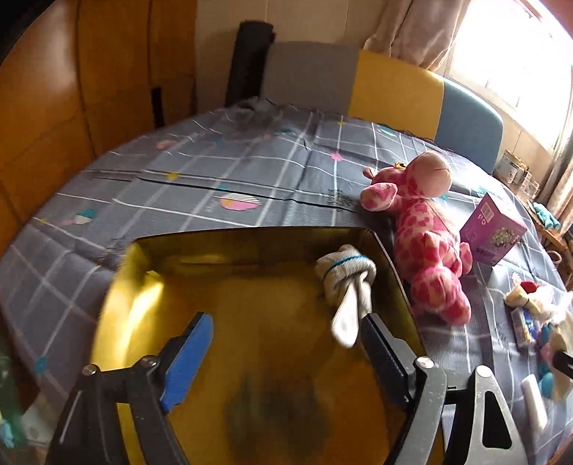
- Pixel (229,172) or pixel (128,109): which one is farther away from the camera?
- pixel (128,109)
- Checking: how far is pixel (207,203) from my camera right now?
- around 13.8 inches
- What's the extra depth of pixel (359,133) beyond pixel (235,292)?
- around 15.0 inches
